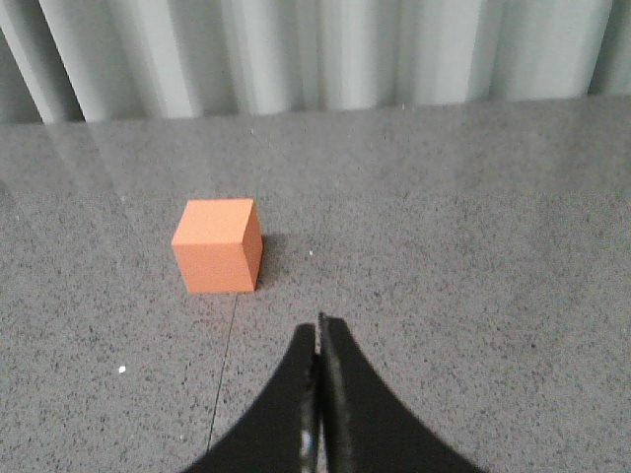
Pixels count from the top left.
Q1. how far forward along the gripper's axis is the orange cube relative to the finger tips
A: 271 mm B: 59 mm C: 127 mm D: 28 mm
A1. A

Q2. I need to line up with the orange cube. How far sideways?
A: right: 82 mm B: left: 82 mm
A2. B

